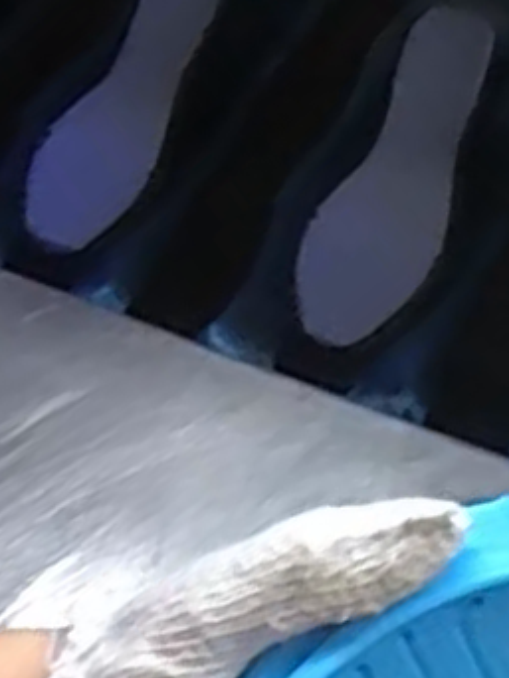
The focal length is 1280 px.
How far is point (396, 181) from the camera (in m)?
0.774
